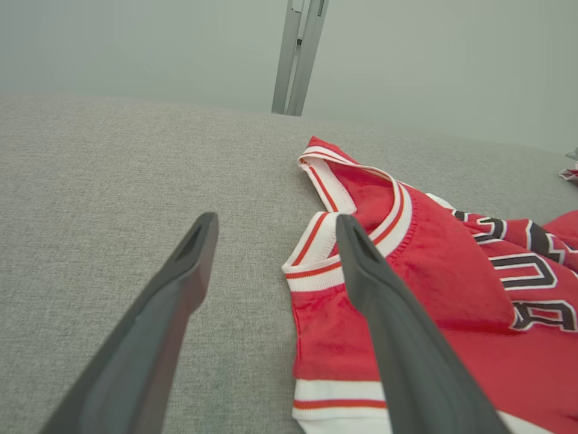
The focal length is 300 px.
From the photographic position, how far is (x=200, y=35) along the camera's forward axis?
599 millimetres

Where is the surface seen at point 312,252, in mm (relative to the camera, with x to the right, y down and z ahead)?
(15, 23, 195)

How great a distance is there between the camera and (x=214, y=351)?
0.16 meters

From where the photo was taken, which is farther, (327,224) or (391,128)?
(391,128)

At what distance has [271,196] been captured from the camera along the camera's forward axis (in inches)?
10.19

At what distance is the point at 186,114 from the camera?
0.36 meters

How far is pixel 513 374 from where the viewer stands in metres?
0.18

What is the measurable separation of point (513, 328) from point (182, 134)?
329mm

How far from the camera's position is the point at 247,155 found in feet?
0.99

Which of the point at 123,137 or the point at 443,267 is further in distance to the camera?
the point at 123,137

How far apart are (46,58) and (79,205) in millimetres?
610

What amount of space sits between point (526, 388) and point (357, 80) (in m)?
0.69

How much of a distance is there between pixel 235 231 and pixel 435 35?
2.367ft

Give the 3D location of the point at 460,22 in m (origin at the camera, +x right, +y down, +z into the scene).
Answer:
(0.385, -0.438, 0.656)

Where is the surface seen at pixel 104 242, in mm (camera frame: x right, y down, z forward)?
(-125, 18, 190)

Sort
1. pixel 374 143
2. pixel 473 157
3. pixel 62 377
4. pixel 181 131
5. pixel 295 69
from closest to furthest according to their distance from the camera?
1. pixel 62 377
2. pixel 181 131
3. pixel 374 143
4. pixel 473 157
5. pixel 295 69

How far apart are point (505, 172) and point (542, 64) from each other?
61.2cm

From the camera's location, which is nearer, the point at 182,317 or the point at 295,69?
the point at 182,317

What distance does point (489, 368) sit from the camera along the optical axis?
0.18 m

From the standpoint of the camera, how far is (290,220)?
0.788 feet

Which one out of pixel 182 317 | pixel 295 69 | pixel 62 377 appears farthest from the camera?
pixel 295 69

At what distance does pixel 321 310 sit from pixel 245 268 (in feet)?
0.19

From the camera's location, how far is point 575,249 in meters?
0.23
